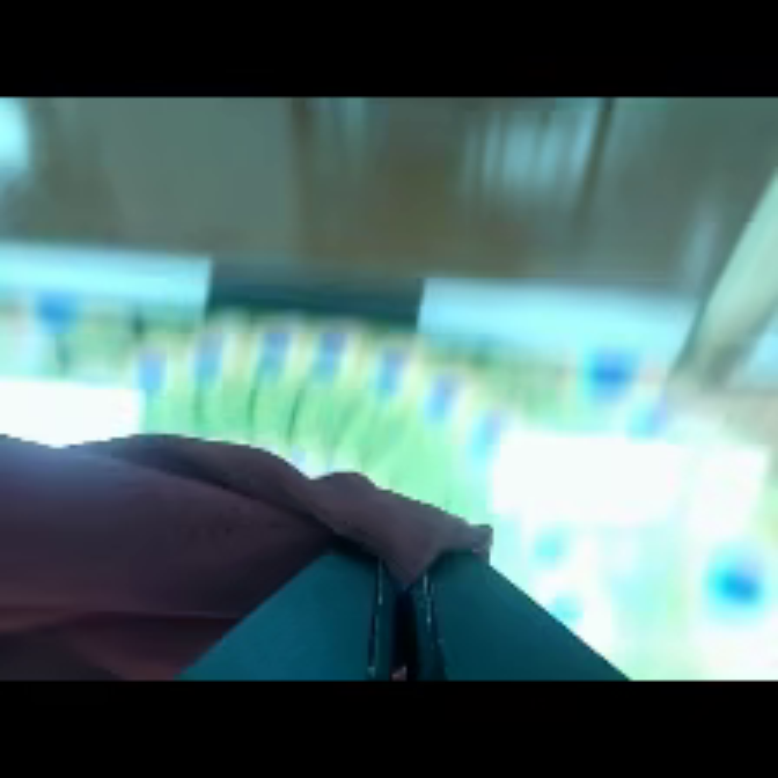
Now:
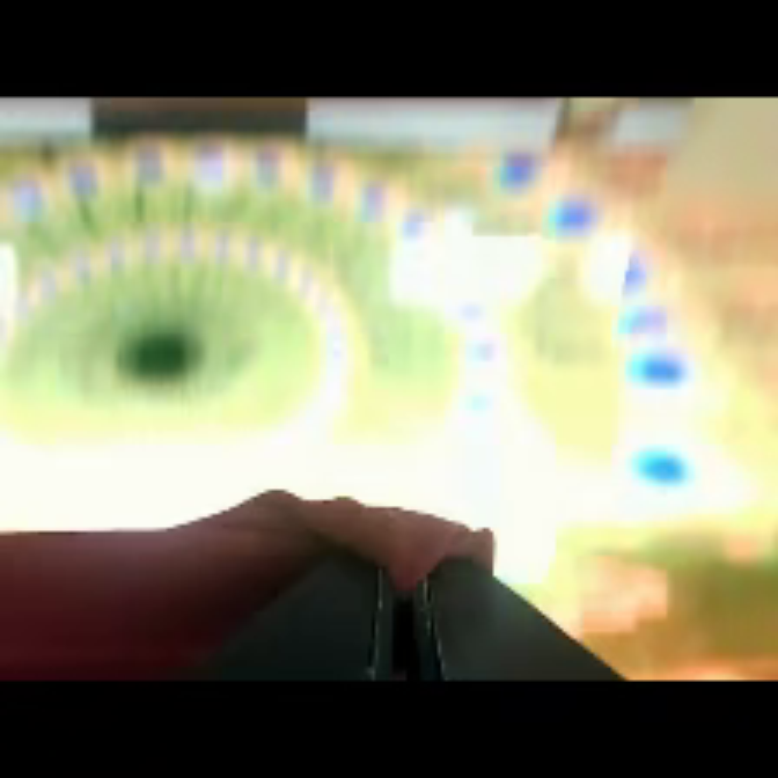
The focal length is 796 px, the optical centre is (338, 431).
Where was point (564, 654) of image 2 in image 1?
on the gripper
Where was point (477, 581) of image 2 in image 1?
on the gripper
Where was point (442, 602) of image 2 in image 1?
on the gripper
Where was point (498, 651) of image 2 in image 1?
on the gripper
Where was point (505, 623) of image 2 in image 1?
on the gripper
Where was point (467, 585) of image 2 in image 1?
on the gripper
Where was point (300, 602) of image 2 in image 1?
on the gripper
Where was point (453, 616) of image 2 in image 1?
on the gripper
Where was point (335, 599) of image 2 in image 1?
on the gripper
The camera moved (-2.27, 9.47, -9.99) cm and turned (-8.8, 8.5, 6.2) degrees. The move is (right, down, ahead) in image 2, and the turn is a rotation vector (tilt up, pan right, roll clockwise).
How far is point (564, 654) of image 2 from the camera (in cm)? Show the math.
Match in image 1: it moves with the camera, so can't triangulate
Depth: about 11.0 cm
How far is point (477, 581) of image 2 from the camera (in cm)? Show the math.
Match in image 1: it moves with the camera, so can't triangulate
Depth: about 13.8 cm
